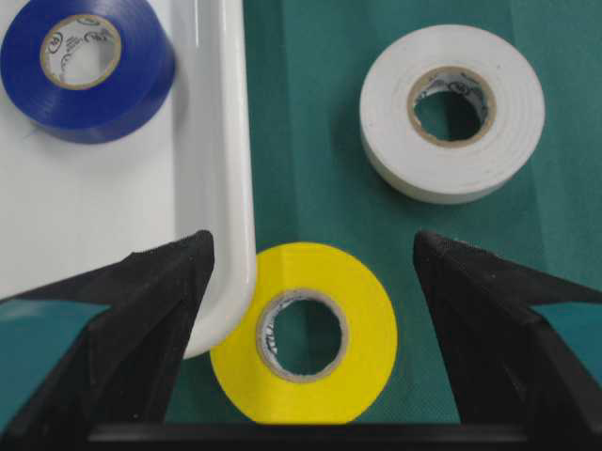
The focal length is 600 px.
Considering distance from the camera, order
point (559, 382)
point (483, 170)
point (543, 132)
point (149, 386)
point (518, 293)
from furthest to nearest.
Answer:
point (543, 132)
point (483, 170)
point (149, 386)
point (518, 293)
point (559, 382)

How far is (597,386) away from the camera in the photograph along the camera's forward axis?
0.08 metres

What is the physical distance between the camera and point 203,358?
25.2cm

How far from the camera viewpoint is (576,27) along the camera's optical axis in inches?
10.74

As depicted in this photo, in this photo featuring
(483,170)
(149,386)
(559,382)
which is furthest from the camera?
(483,170)

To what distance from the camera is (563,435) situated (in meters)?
0.08

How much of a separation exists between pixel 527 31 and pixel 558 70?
2.4 centimetres

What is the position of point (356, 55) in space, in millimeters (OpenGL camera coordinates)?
(30, 77, -279)

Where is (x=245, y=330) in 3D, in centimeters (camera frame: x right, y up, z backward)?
(-1.8, -4.3, -23.5)

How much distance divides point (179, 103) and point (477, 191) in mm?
139

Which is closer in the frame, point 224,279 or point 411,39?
point 224,279

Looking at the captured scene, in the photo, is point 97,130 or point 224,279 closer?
point 224,279

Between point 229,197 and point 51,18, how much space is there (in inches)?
4.97

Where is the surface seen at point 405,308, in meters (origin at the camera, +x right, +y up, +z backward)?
(0.048, -0.037, -0.250)

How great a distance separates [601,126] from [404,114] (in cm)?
8.9

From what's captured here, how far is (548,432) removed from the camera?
87 mm

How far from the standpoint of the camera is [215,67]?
245mm

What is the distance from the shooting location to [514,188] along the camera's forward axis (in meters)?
0.26

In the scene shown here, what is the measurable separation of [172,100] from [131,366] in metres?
0.17

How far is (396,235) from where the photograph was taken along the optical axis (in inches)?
10.16

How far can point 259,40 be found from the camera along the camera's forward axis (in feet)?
0.94

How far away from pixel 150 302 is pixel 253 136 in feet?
0.53
